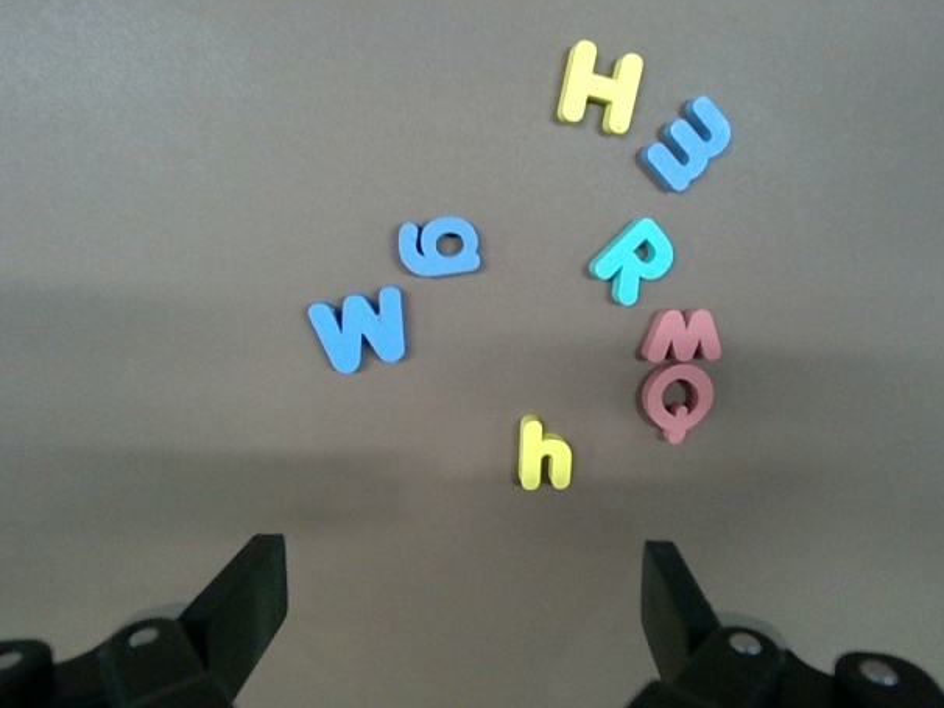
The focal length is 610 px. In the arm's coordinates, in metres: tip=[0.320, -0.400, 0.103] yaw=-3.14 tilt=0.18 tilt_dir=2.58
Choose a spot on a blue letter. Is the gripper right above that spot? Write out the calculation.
Blue letter: pixel (382, 329)
Where the gripper would land: (442, 432)
Offset right in the picture ≈ -0.024 m
Offset up in the picture ≈ 0.050 m
Picture right, in the arm's axes = (cos(yaw), sin(yaw)) = (cos(-3.14), sin(-3.14)) = (-1.000, -0.002)
Picture up, in the arm's axes = (-sin(yaw), cos(yaw)) = (0.002, -1.000)
Move = offset right × picture right + offset up × picture up = -0.024 × (-1.000, -0.002) + 0.050 × (0.002, -1.000) = (0.024, -0.050) m
New position = tip + move = (0.320, -0.400) + (0.024, -0.050) = (0.344, -0.450) m
Distance to move = √(0.024² + (-0.050)²) = 0.055 m
Lined up (within 0.02 m)? 0.055 ≥ 0.02, so no
